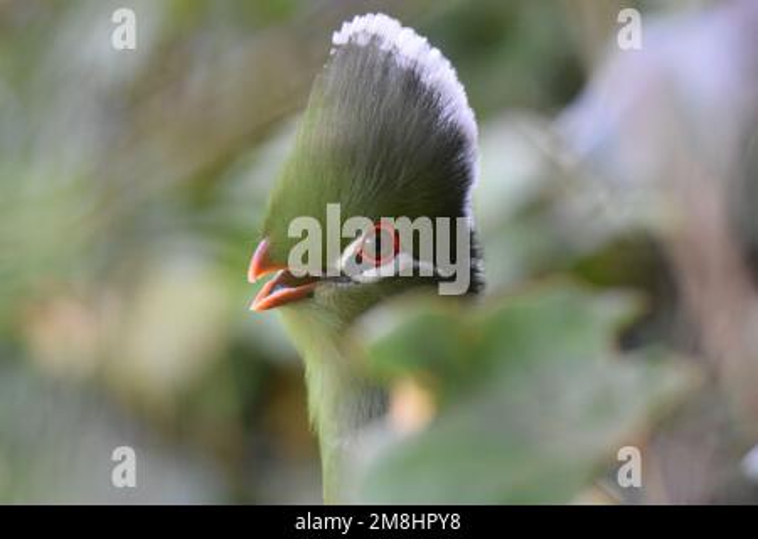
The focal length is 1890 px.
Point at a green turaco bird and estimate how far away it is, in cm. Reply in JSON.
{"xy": [369, 174], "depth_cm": 56.0}
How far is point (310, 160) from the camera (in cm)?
55.2
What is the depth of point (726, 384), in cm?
56.1
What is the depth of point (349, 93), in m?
0.541
